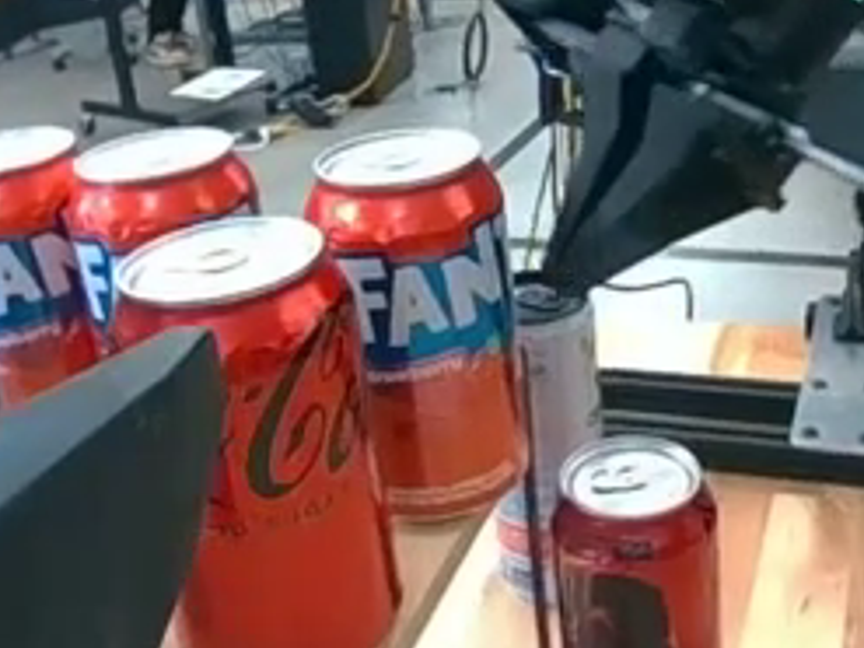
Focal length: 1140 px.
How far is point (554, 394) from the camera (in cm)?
50.6
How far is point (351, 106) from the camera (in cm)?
445.6
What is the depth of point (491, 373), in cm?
36.3
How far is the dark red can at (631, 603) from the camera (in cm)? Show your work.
Physical size ≈ 6.0 cm
Edges: (560, 606), (718, 601)
Size in the image = sqrt((718 - 560)^2 + (606 - 601)^2) = 158 px
Depth = focal length * physical size / size in the image = 1140 * 6.0 / 158 = 43.3 cm
